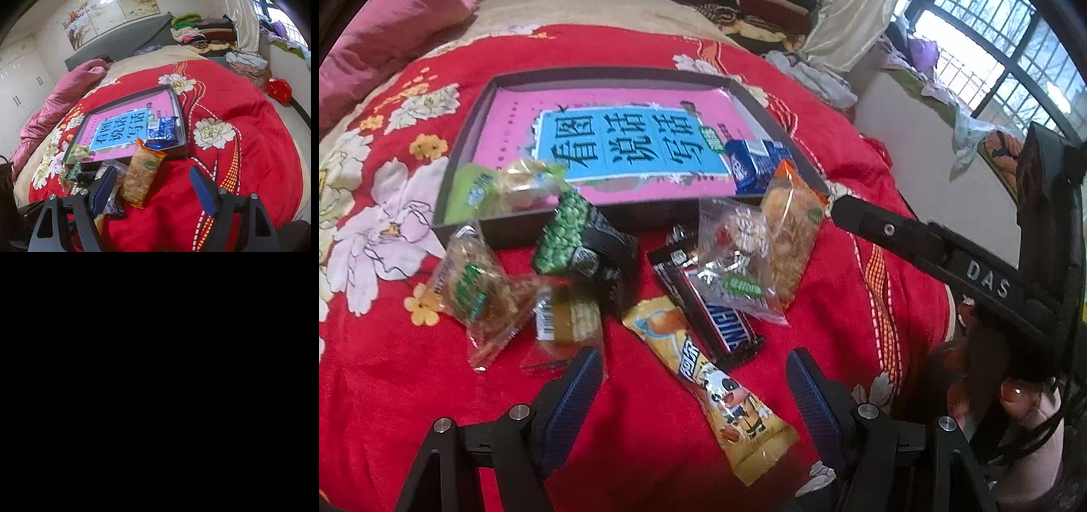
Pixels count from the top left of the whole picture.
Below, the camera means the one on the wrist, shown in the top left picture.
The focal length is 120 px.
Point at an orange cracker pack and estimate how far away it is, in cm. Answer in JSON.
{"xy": [143, 173], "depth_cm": 15.5}
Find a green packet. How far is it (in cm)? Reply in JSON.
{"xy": [79, 153], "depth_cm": 24.4}
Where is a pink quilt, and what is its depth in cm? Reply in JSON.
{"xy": [64, 101], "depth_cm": 64.0}
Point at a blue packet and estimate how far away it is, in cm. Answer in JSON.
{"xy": [162, 131], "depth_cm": 20.6}
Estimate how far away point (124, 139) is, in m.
0.259
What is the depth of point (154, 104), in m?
0.315
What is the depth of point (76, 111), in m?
0.507
